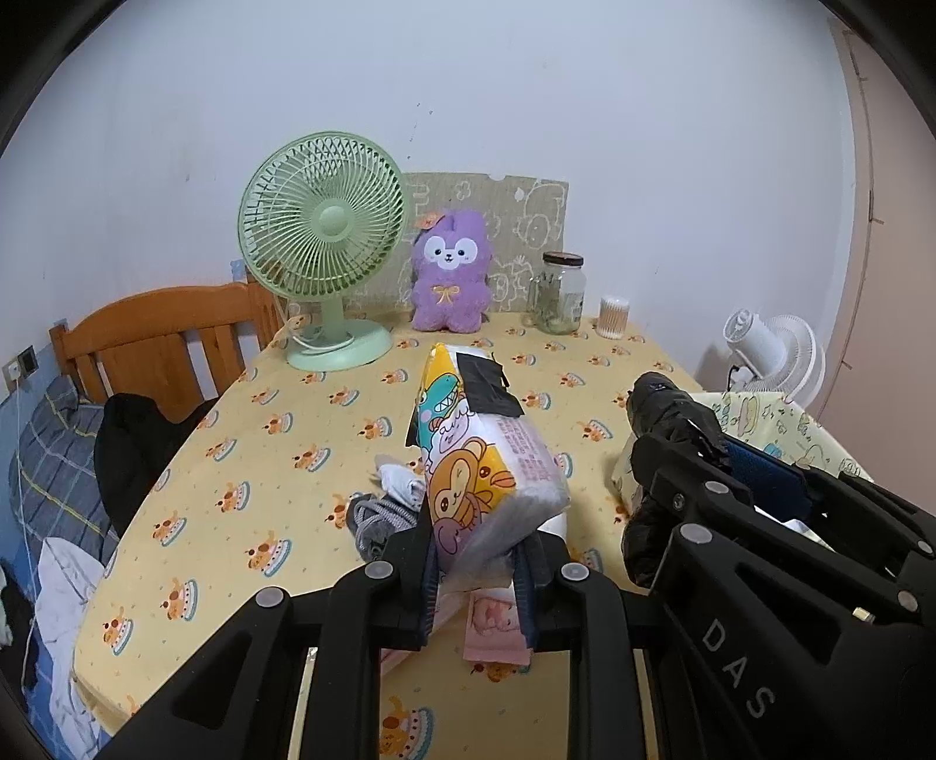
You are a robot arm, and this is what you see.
1. Find the true width of the cartoon-printed tissue pack at (495, 484). Tell me briefly.
That'd be about 34 millimetres.
2. Please identify which of the cartoon-printed tissue pack at (495, 484) and the green fan is nearest the camera. Tell me briefly.
The cartoon-printed tissue pack, it seems.
3. Estimate how far from the lens the purple plush toy is. Tell me briefly.
About 558 millimetres.
4. Please determine how far apart the purple plush toy at (450, 252) and the green fan at (323, 209) are. Tell me briefly.
About 263 millimetres.
